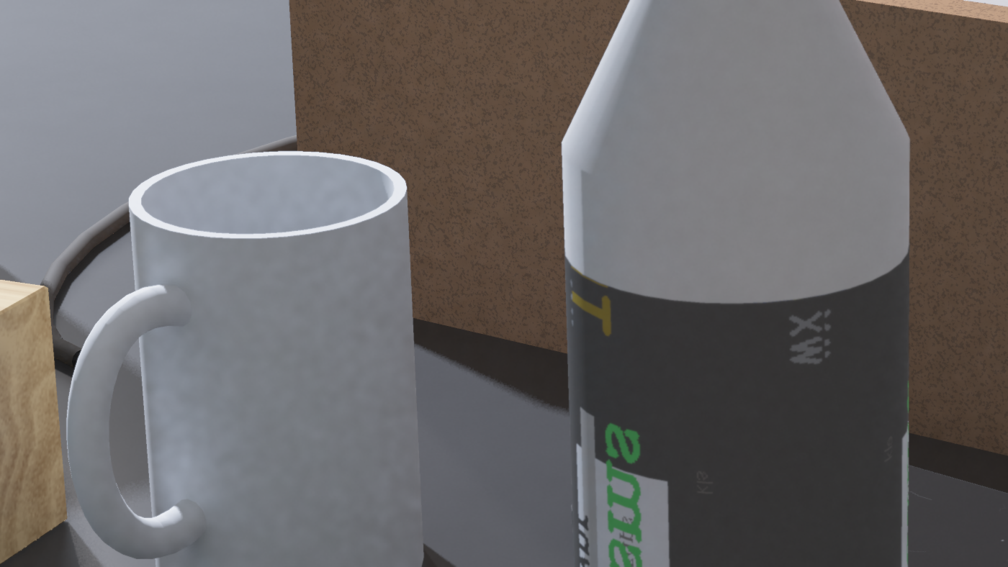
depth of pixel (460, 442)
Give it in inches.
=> 37.2 in or so.
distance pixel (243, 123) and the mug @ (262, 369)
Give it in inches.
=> I get 16.8 in.
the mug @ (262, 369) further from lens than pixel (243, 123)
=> nope
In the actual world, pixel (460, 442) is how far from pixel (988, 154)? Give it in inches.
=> I get 6.5 in.
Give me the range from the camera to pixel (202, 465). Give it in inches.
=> Maybe 32.8 in.
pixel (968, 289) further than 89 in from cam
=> nope
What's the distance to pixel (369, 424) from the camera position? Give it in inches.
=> Looks like 32.9 in.
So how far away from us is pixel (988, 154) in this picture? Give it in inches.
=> 35.4 in or so.
